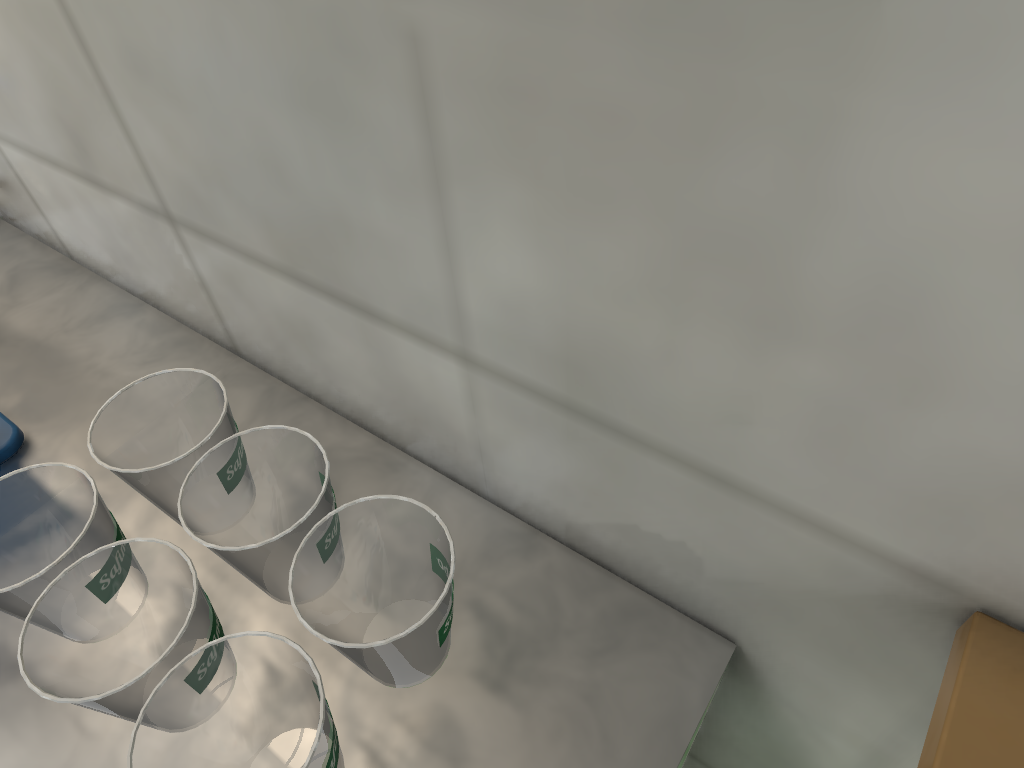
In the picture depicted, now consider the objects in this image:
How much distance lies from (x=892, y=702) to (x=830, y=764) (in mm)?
126

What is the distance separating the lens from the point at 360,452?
1.850 ft

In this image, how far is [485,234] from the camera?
1.081 ft

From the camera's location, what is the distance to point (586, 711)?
41.6 cm

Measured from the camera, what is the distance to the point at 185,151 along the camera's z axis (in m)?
0.456

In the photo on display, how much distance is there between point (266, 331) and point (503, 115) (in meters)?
0.368

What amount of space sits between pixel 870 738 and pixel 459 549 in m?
0.287

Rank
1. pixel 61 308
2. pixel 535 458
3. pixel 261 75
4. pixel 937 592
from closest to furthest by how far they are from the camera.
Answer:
pixel 937 592, pixel 261 75, pixel 535 458, pixel 61 308

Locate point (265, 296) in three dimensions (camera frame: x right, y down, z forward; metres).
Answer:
(-0.192, -0.068, 0.531)

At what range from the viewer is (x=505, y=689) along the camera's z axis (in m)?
0.428

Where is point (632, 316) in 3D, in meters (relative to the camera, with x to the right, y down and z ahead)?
(0.054, -0.030, 0.306)

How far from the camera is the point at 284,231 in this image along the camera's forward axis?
0.446m

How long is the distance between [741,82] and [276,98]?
0.251 meters

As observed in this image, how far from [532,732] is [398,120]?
0.351 m

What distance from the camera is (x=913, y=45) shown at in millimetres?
179

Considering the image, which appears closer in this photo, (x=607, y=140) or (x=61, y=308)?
(x=607, y=140)

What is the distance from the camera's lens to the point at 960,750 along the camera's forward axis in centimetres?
25.7

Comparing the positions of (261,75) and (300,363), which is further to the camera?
(300,363)

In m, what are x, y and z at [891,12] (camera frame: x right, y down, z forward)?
(0.099, -0.097, 0.178)

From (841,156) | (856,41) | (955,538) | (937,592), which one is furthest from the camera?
(937,592)

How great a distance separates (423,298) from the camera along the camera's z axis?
15.68 inches

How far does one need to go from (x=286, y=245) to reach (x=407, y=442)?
0.592 feet

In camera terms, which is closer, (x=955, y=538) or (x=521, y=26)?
(x=521, y=26)
